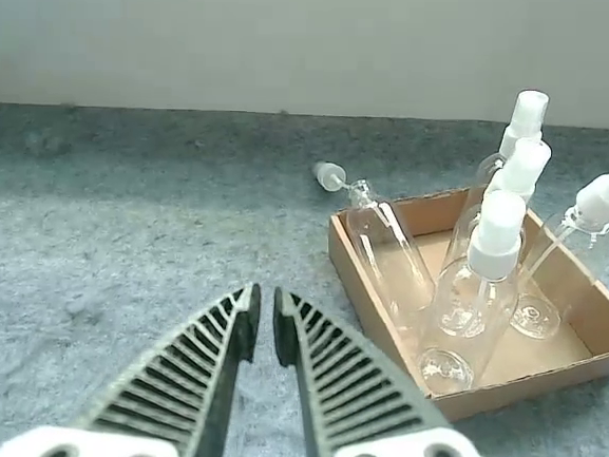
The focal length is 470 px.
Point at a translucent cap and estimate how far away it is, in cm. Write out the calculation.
Pixel: (329, 173)
Edges: (316, 176), (345, 176)
Span in the image = 345 - 316 = 29 px
Actual span ≈ 2.6 cm
Depth = focal length * actual span / span in the image = 470 * 2.6 / 29 = 42.1 cm
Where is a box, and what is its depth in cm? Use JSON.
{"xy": [548, 360], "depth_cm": 32.1}
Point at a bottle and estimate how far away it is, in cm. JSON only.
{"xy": [471, 310], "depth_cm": 25.4}
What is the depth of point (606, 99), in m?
0.531
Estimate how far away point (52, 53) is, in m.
0.503
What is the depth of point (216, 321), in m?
0.110
